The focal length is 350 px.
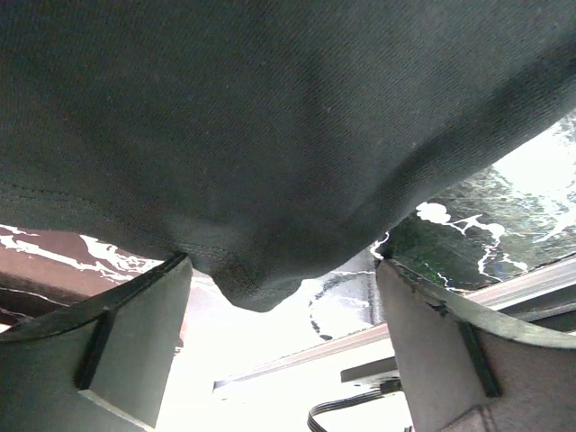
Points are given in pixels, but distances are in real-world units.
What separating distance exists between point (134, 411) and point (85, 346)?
0.035 metres

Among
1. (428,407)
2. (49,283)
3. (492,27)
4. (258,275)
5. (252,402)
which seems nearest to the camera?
(492,27)

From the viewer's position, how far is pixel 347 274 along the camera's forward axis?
6.22 inches

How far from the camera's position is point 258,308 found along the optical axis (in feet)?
0.557

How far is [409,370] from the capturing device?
11.3 cm

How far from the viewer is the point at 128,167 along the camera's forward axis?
0.350ft

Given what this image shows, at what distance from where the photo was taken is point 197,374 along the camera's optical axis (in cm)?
33.4

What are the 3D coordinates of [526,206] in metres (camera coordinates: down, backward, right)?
(-0.004, -0.114, 0.078)

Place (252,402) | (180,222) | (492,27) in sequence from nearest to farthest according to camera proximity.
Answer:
(492,27) → (180,222) → (252,402)

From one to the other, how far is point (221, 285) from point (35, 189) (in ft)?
0.261

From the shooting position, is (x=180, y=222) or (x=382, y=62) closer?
(x=382, y=62)

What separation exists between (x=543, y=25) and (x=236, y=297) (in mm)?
139

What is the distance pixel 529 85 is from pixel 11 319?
0.290 m

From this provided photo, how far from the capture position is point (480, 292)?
0.164 m

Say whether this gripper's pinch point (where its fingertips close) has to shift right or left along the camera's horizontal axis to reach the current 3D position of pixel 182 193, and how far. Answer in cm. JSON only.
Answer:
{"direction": "left", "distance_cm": 3.3}

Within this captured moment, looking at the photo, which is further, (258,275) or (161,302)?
(258,275)

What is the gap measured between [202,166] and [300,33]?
48 millimetres

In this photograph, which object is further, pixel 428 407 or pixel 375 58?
pixel 428 407

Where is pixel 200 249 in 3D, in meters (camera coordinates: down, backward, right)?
(0.012, -0.140, -0.036)

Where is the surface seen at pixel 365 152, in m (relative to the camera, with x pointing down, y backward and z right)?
(-0.018, -0.092, 0.020)

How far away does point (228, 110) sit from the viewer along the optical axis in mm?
88

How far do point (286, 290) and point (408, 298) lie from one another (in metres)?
0.060

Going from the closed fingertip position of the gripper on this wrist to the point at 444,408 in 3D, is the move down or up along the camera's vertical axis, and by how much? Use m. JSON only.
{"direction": "down", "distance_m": 0.029}

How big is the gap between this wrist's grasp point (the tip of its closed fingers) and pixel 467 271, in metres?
0.079

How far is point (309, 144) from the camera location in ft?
0.302

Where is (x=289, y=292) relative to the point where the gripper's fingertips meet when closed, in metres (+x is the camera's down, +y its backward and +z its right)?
(0.015, -0.013, 0.002)

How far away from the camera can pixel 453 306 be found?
0.299 ft
